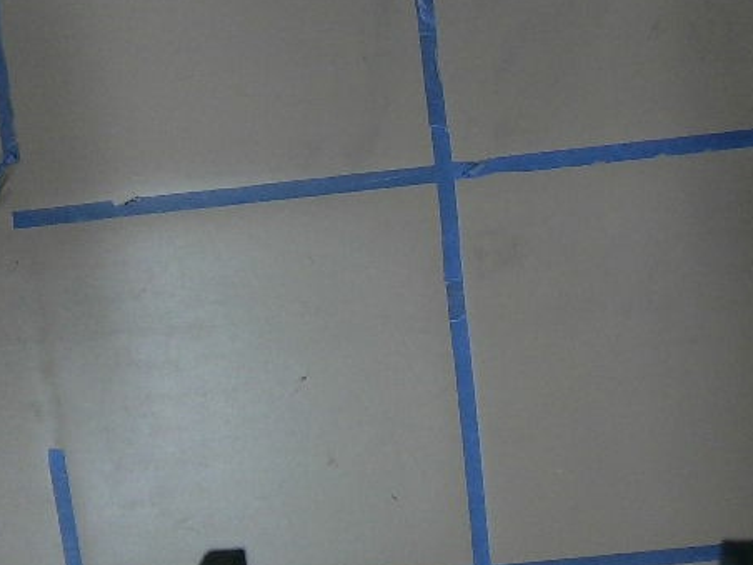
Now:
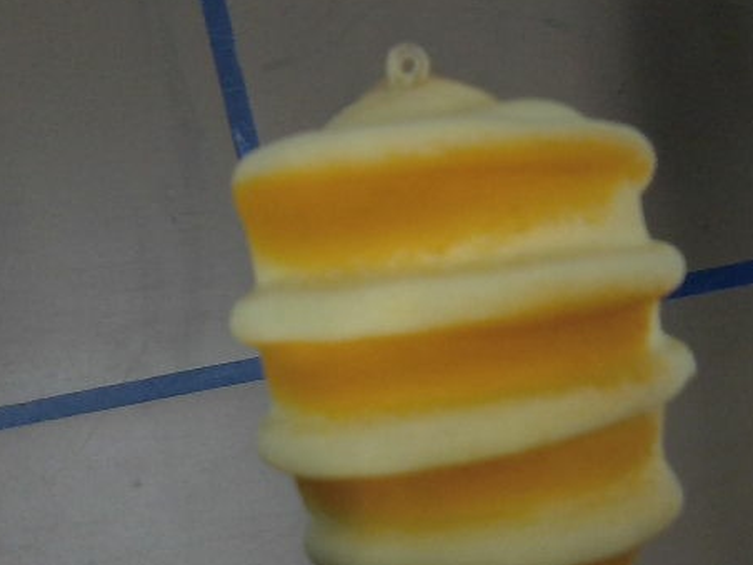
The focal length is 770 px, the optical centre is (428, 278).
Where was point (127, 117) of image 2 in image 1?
out of view
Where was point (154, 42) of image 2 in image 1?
out of view
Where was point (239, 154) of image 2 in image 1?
[418, 12]
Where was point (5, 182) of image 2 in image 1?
[247, 20]
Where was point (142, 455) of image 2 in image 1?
[318, 237]
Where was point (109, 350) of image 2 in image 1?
[304, 153]
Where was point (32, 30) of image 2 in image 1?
out of view
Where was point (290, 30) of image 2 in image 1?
out of view
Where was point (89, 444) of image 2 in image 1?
[280, 224]
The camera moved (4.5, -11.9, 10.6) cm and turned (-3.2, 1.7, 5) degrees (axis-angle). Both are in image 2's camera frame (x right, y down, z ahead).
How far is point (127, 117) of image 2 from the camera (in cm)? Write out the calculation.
Match in image 1: out of view, so can't triangulate
Estimated depth ≈ 30.8 cm
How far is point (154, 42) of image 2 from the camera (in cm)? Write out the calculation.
Match in image 1: out of view, so can't triangulate
Estimated depth ≈ 30.3 cm
